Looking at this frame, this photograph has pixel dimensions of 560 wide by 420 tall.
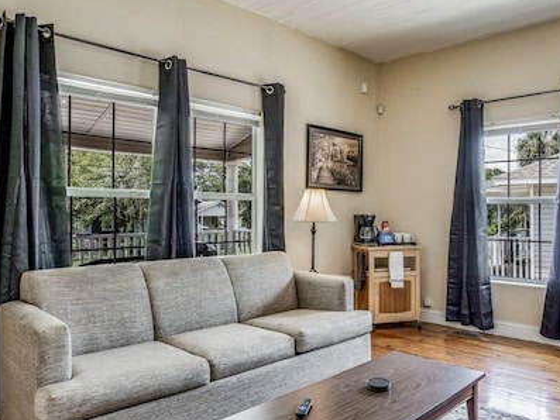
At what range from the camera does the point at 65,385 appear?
2.02 meters

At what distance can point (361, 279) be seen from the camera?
4693 mm

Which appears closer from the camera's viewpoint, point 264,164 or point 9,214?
point 9,214

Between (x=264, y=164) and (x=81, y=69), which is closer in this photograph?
(x=81, y=69)

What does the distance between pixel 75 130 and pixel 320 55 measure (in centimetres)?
250

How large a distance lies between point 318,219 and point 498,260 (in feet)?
6.39

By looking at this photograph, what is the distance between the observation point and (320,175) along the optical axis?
4.70m

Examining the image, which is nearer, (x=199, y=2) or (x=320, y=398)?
(x=320, y=398)

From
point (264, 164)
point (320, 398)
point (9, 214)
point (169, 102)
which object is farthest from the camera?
point (264, 164)

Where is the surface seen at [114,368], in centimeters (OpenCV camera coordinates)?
(-75, 73, 223)

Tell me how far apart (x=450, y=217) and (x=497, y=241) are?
507 millimetres

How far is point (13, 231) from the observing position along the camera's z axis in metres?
2.72

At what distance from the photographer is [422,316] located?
194 inches

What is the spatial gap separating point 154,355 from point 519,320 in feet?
11.1

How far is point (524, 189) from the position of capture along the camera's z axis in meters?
4.35

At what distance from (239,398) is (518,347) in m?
2.66

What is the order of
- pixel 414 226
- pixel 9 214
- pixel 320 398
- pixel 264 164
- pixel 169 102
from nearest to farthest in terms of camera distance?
pixel 320 398 → pixel 9 214 → pixel 169 102 → pixel 264 164 → pixel 414 226

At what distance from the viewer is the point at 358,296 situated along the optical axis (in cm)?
472

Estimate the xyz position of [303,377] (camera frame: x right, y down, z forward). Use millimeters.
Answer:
(153, 1027, 2903)

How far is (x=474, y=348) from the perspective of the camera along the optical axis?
392 cm

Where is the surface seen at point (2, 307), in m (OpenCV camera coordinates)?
(-1.44, 0.51, 2.61)

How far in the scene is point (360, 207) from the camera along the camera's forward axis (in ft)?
16.9

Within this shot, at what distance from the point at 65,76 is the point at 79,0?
1.65 feet
